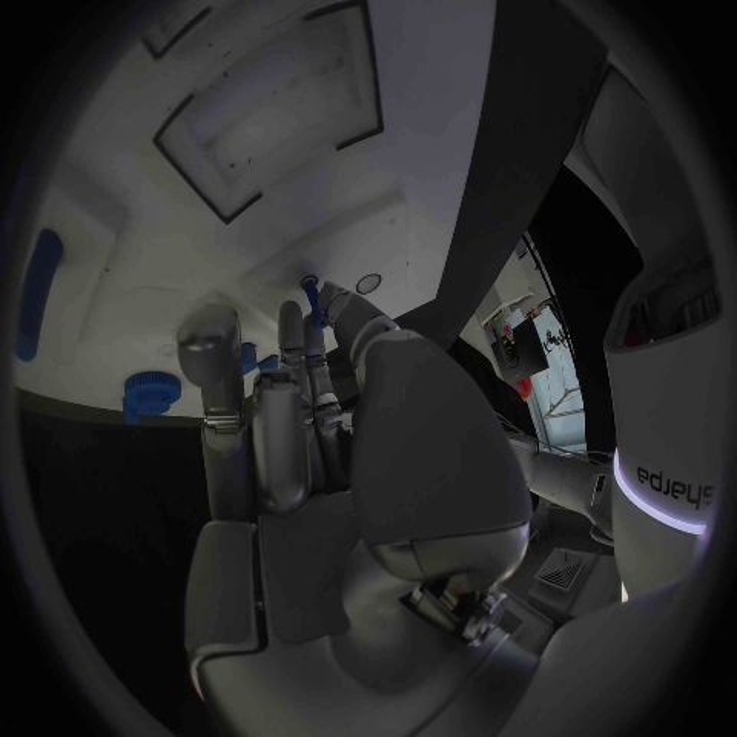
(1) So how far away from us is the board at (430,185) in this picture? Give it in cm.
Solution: about 10.5 cm
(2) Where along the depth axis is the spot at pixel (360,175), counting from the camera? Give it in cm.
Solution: about 8.8 cm
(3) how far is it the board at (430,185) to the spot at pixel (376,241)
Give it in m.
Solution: about 0.046 m
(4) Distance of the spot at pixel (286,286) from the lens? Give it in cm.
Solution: about 13.2 cm
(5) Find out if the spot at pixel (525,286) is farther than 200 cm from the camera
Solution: no
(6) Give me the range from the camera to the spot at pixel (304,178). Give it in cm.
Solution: about 7.9 cm
